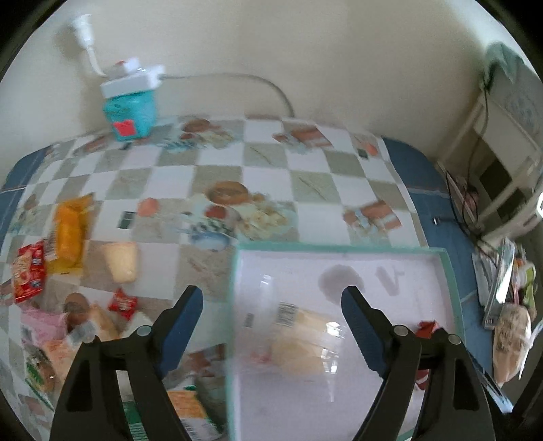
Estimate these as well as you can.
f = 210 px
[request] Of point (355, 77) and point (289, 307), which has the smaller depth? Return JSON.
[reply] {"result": "point (289, 307)"}
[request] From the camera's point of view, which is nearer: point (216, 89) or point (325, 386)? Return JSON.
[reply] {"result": "point (325, 386)"}
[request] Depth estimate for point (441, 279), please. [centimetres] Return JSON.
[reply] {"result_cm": 22.5}
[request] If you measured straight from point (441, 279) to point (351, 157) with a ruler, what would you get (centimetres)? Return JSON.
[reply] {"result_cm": 25.1}
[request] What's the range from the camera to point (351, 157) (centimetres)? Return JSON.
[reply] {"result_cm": 32.9}
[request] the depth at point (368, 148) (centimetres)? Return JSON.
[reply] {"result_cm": 35.0}
